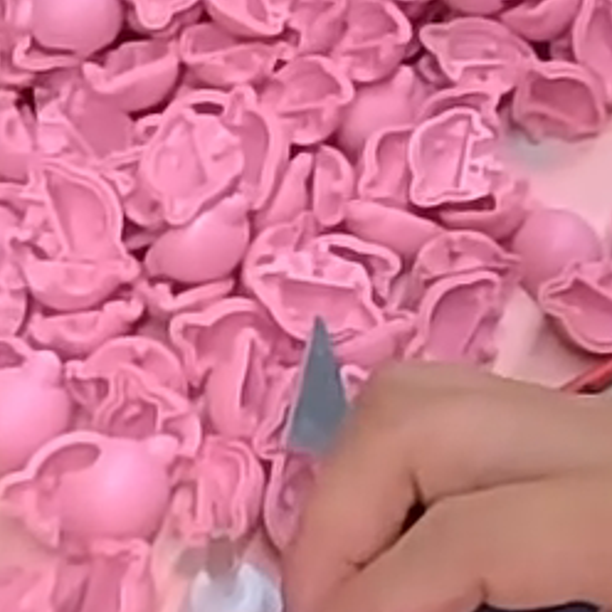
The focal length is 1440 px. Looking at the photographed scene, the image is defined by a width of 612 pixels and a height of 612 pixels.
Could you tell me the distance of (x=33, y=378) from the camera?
396 mm

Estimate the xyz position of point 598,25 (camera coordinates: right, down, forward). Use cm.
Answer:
(9.4, -9.0, 45.6)

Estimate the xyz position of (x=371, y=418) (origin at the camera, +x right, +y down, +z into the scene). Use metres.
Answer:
(0.012, 0.020, 0.268)

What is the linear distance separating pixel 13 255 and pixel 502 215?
14.1 centimetres

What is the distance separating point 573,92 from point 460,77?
0.04 meters

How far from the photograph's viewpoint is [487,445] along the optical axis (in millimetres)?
269

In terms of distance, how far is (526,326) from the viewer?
431 mm

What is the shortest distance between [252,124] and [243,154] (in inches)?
0.55

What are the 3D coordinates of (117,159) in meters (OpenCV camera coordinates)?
(-0.054, -0.043, 0.424)

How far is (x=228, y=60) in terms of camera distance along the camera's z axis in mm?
433

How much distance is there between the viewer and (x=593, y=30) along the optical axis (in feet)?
1.50

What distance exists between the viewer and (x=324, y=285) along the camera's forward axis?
0.41 meters

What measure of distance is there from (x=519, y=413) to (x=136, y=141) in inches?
7.74

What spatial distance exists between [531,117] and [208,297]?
0.412ft

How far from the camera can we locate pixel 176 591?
0.39 metres

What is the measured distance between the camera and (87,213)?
41.8 centimetres

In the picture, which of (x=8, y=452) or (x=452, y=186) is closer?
(x=8, y=452)

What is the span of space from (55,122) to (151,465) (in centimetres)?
11.3

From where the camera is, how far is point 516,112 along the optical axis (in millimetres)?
462
